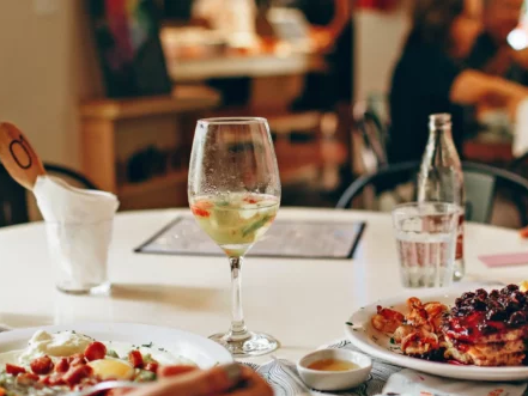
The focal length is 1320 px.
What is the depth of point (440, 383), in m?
1.068
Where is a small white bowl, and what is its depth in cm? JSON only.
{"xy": [334, 377], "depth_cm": 106.4}
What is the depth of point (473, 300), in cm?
108.6
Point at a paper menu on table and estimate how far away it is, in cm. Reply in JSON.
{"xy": [272, 241], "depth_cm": 162.1}
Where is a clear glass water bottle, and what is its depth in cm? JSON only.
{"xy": [443, 177], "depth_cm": 150.5}
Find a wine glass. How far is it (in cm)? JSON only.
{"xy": [235, 206], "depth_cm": 115.9}
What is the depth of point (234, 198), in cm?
115.8
